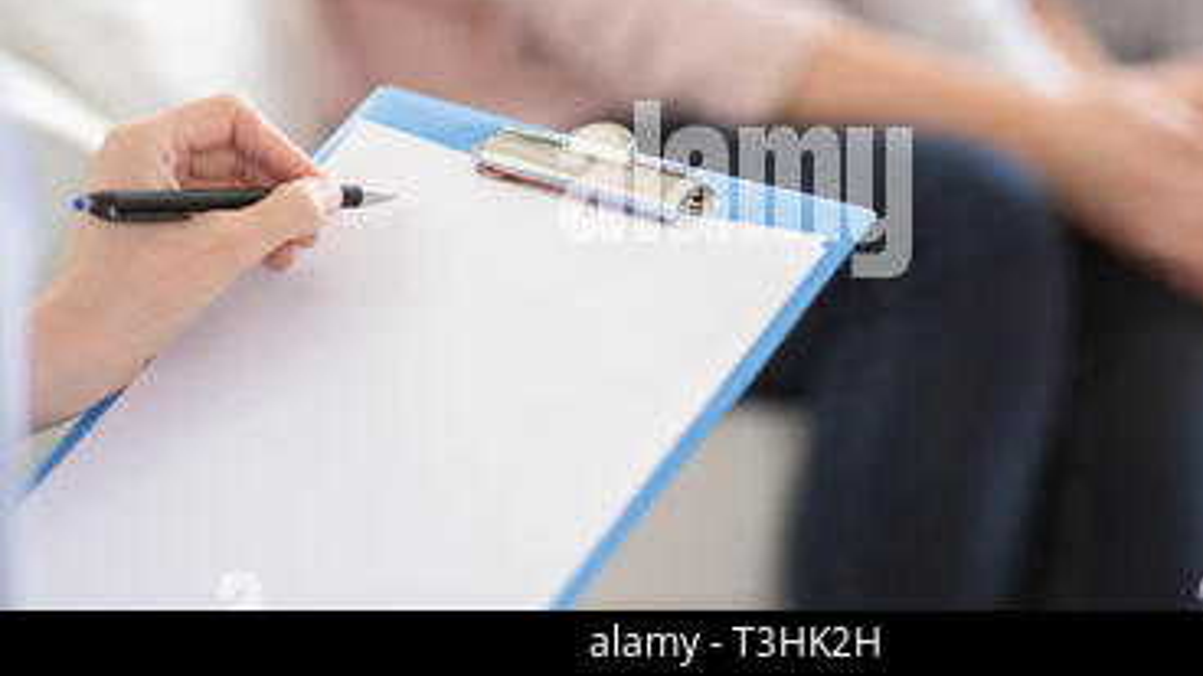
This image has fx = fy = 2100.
The distance of the black pen near (194,204) from the blank white paper near (410,403) is about 11.0 cm.
The physical width of the blank white paper comes out to 17.4 cm.
The blue clipboard near (733,207) is at a depth of 78.6 cm.
Of the blank white paper and the black pen near (194,204), the one you would call bigger is the blank white paper.
